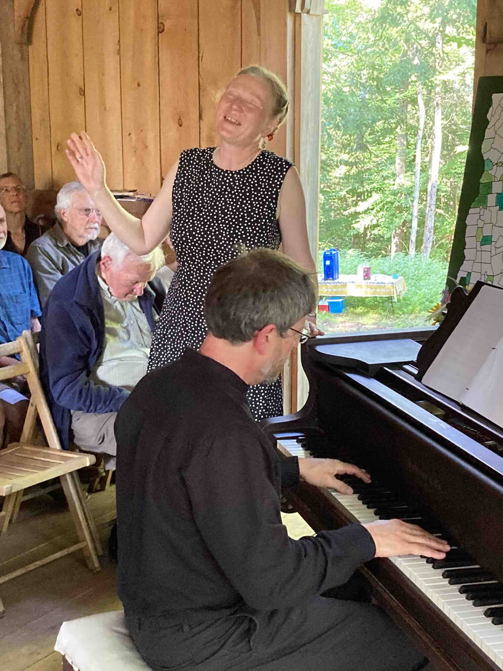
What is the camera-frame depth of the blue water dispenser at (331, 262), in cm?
755.9
